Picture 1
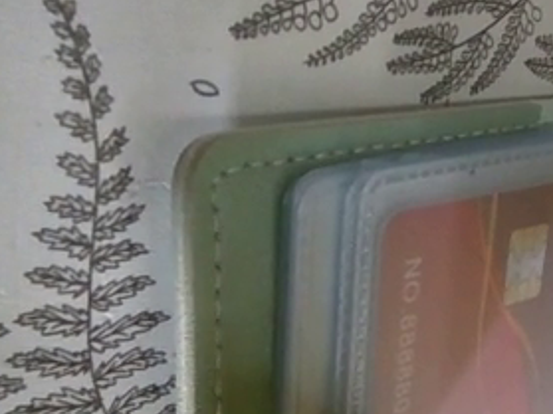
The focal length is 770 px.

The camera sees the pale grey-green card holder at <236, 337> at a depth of 86 mm.
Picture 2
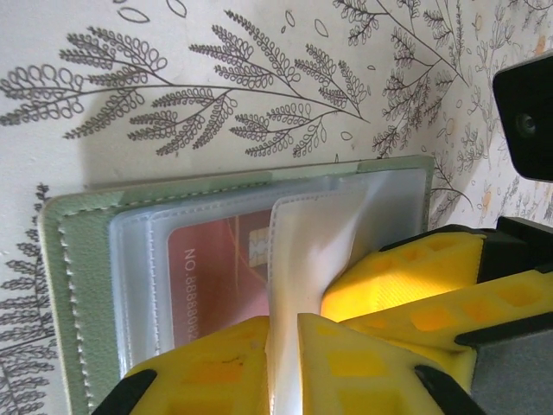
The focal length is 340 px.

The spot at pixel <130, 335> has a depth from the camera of 84 mm.
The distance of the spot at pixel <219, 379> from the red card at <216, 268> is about 37 mm.
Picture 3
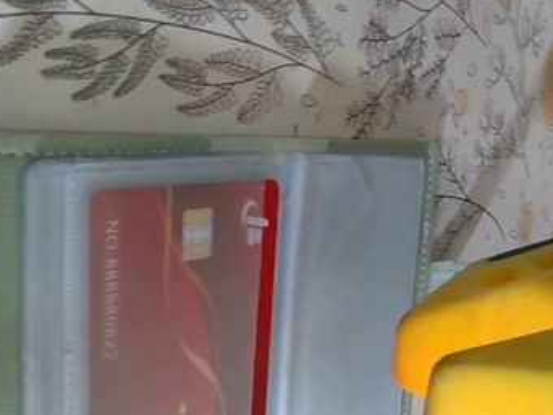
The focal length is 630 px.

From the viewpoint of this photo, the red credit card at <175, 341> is 130 mm away.
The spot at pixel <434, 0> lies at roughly 210 mm from the camera.
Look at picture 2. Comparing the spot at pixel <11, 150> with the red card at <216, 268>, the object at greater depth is the red card at <216, 268>.
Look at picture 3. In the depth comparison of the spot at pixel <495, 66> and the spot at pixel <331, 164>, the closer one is the spot at pixel <331, 164>.
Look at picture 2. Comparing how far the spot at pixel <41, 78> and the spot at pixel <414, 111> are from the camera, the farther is the spot at pixel <414, 111>.
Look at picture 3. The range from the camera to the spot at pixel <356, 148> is 179 mm.
